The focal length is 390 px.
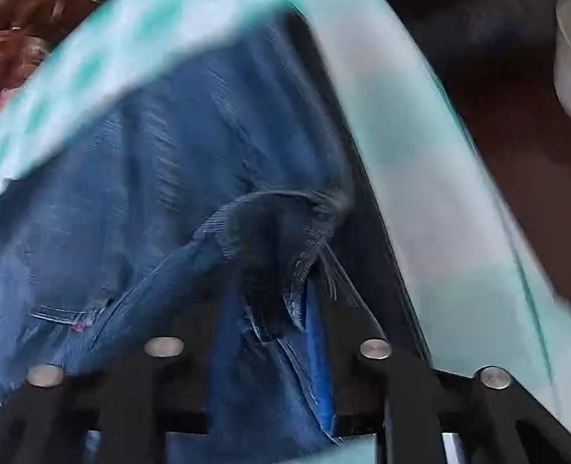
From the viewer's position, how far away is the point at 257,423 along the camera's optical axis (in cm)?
15.0

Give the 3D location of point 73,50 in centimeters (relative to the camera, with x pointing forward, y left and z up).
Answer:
(39.8, 26.6, 21.8)

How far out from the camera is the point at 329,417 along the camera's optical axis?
72mm

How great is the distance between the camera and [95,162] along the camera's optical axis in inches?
9.65

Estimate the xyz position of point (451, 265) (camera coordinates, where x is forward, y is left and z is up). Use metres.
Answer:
(0.137, -0.061, -0.014)

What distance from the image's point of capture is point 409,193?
15.2cm

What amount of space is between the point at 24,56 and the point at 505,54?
4.464 feet

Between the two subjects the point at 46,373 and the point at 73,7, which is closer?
the point at 46,373

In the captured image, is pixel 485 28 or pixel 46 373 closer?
pixel 46 373

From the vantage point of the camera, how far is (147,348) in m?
0.08

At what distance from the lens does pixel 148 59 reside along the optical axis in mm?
287

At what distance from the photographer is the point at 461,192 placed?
14.3 cm

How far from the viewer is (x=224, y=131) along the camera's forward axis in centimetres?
19.5

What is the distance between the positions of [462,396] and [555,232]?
756 mm

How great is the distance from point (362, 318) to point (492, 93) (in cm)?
87.8

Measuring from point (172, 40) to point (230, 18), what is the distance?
5.9cm

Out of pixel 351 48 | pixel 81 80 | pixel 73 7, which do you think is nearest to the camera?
pixel 351 48
